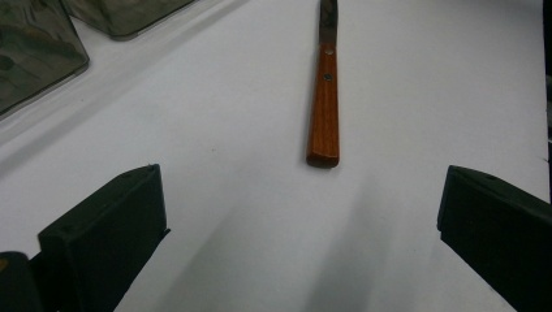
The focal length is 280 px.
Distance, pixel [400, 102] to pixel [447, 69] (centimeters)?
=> I get 6.3 centimeters.
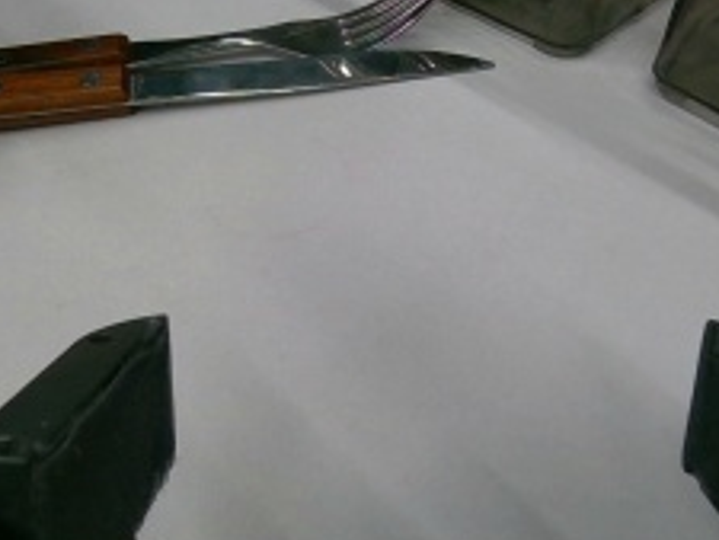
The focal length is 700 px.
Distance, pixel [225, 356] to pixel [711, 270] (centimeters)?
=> I get 11.1 centimeters.
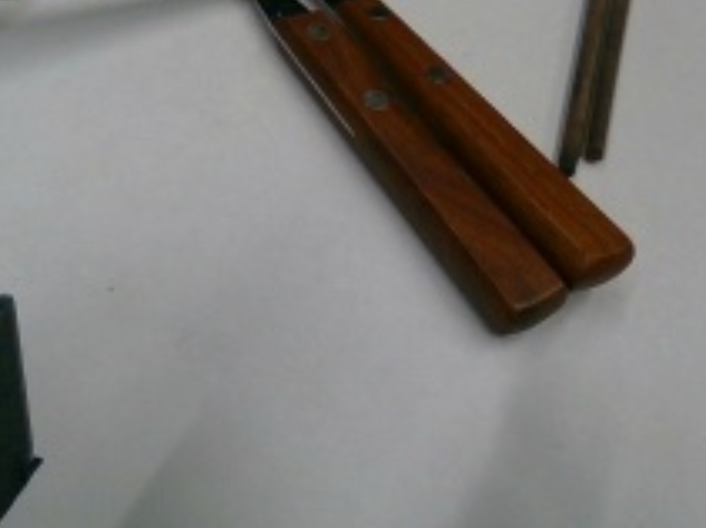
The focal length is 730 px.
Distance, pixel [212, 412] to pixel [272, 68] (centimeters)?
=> I get 9.5 centimeters.
